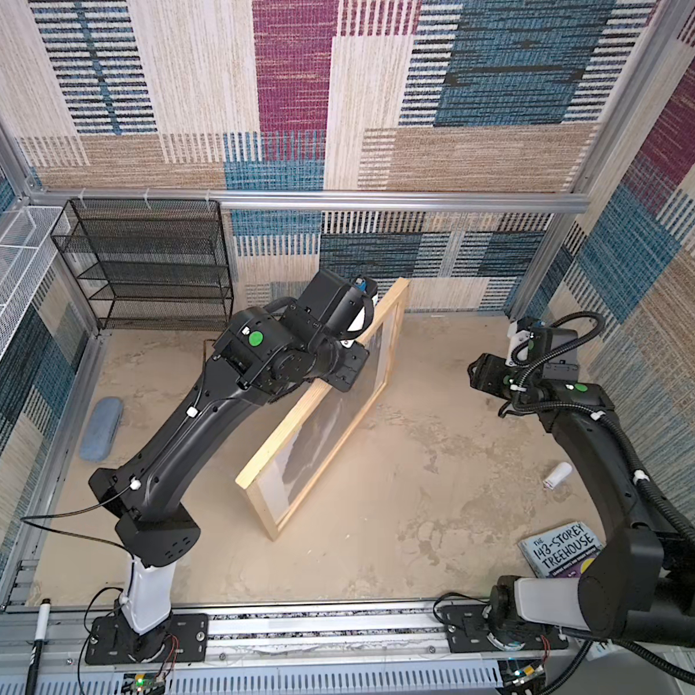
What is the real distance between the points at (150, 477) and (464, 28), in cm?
86.1
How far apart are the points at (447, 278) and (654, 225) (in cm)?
46.2
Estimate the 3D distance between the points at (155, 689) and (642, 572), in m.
0.72
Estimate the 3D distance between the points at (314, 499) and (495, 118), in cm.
84.3
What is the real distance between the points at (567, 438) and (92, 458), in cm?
87.7
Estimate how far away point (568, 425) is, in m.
0.56
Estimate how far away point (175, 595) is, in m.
0.80
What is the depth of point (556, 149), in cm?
91.8
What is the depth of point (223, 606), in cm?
94.5
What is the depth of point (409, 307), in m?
1.27
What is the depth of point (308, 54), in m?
0.77
